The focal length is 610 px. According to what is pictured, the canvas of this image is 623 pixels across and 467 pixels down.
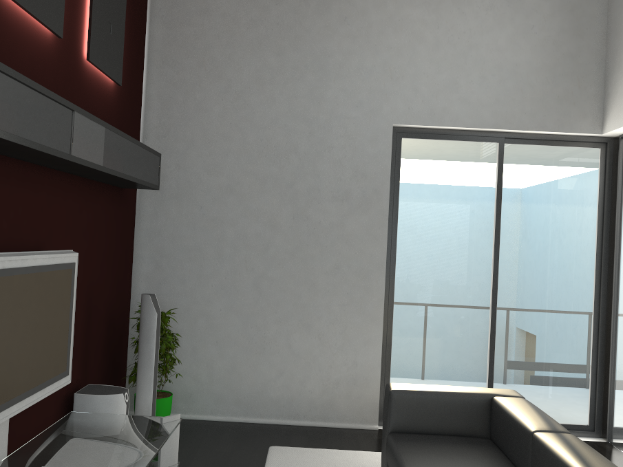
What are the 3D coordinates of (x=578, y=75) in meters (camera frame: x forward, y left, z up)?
(5.43, -2.37, 1.40)

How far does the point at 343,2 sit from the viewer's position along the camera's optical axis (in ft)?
17.9

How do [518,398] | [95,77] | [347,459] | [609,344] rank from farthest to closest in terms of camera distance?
[609,344] > [347,459] > [95,77] > [518,398]

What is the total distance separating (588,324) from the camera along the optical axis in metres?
5.53

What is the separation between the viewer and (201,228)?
5.43 m

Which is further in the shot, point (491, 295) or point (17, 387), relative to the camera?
point (491, 295)

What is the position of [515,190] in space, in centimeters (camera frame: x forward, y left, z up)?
(555, -185, 39)

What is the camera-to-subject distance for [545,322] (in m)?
5.53

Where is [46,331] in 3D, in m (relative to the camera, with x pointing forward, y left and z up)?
(3.26, 1.42, -0.52)

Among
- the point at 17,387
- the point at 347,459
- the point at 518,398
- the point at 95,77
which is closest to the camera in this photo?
the point at 17,387

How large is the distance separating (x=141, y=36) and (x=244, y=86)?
3.23ft

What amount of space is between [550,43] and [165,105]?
347 cm

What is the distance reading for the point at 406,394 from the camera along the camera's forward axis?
4.09 m

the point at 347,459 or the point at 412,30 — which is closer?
the point at 347,459

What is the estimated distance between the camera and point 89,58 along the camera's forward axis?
13.2 feet

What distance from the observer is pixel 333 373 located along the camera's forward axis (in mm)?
5408

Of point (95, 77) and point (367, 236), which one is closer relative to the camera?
point (95, 77)

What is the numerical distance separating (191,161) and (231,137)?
1.38 ft

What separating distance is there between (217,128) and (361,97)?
4.29ft

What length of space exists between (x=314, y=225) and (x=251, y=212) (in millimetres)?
576

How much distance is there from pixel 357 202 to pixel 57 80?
2.70 meters

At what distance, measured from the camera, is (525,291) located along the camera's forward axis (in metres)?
5.54

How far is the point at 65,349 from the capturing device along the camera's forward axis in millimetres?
3531
